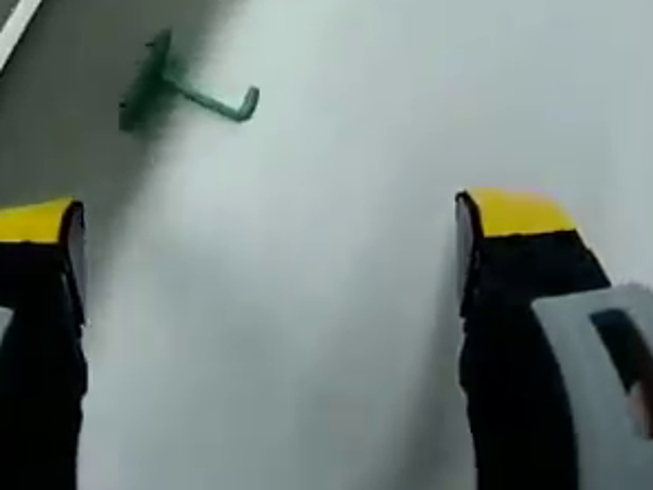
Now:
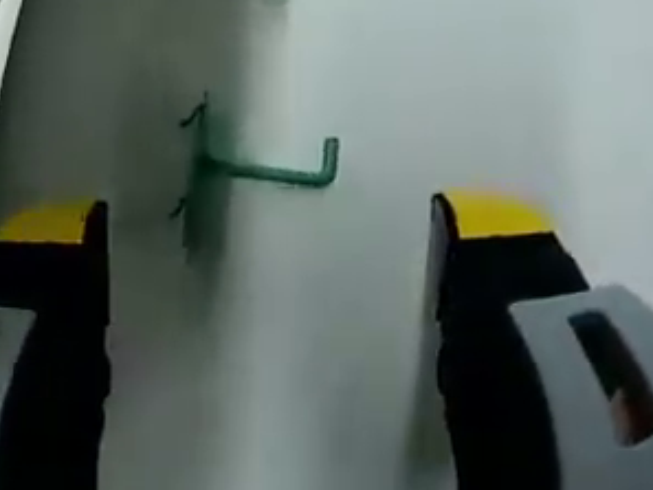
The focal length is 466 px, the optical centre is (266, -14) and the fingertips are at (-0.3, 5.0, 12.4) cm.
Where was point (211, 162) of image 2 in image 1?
[161, 78]
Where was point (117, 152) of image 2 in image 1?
[98, 57]
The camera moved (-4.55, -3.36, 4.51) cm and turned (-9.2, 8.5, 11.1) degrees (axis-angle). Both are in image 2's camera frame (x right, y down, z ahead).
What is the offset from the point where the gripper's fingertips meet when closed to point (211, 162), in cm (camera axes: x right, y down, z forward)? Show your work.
In image 1: (161, 78)
Lens distortion: small
Without the rotation = (161, 78) rotated by (9.2, -8.5, -11.1) degrees = (102, 30)
Shift in y = 30 − 162 = -132 px
Pixels from centre = 30 − (-14) = 44 px
Depth = (focal length × move down − pixels from centre × move ahead) ÷ shift = (466 × (-3.36) − 44 × 4.51) ÷ (-132) = (-1565.76 − 198.44) ÷ (-132) = -1764.2 ÷ (-132) = 13.4 cm
Right of the camera ≈ -1.7 cm
Down from the camera ≈ 5.3 cm
From the fingertips = (right, down, depth) − fingertips = (-1.7, 5.3, 13.4) − (-0.3, 5.0, 12.4) = (-1.4, 0.3, 1.0) cm
Is that point where the fingertips would close? maybe
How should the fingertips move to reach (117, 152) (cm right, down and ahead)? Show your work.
In image 1: (98, 57)
Lens distortion: noticeable, but triangulation still works here
Without the rotation = (98, 57) rotated by (9.2, -8.5, -11.1) degrees = (30, 23)
Shift in y = 23 − 152 = -129 px
Pixels from centre = 23 − (-14) = 37 px
Depth = (focal length × move down − pixels from centre × move ahead) ÷ shift = (466 × (-3.36) − 37 × 4.51) ÷ (-129) = (-1565.76 − 166.87) ÷ (-129) = -1732.63 ÷ (-129) = 13.4 cm
Right of the camera ≈ -4.7 cm
Down from the camera ≈ 5.2 cm
From the fingertips = (right, down, depth) − fingertips = (-4.7, 5.2, 13.4) − (-0.3, 5.0, 12.4) = (-4.4, 0.2, 1.0) cm
Is that point where the fingertips would close? maybe
